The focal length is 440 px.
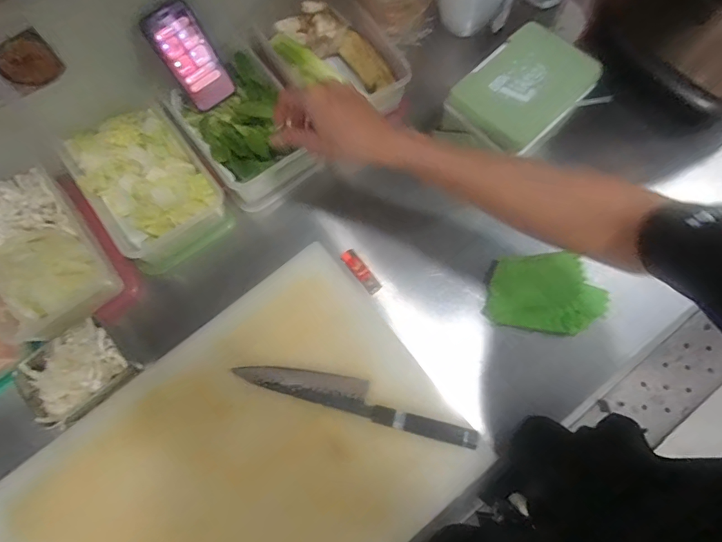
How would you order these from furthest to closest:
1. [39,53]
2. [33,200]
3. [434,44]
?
[434,44] > [33,200] > [39,53]

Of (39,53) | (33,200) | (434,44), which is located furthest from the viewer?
(434,44)

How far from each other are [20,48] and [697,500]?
0.859 m

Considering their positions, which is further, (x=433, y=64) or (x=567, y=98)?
(x=433, y=64)

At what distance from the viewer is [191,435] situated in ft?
1.981

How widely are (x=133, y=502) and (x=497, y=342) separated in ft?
1.746

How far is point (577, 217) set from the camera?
1.261 ft

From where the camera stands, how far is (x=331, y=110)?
0.458 meters

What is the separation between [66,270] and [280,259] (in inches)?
12.77

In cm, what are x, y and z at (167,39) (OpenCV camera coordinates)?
(-28.0, -33.5, 63.3)

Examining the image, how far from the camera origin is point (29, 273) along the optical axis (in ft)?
1.969

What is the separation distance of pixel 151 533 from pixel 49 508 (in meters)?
0.124

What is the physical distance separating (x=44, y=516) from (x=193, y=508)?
170mm

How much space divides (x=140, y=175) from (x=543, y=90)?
60.2cm

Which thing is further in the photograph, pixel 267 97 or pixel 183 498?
pixel 267 97

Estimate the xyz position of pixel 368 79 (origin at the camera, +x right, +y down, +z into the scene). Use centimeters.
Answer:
(1.2, -31.2, 71.3)

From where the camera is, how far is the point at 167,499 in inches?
22.75

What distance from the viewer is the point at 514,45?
0.589 metres

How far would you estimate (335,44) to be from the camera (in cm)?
73.5

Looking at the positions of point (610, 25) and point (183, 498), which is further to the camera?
point (610, 25)

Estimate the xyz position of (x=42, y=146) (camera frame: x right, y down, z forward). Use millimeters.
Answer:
(-468, -184, 644)

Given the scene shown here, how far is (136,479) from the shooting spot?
0.572 metres

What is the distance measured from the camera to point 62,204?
665 mm
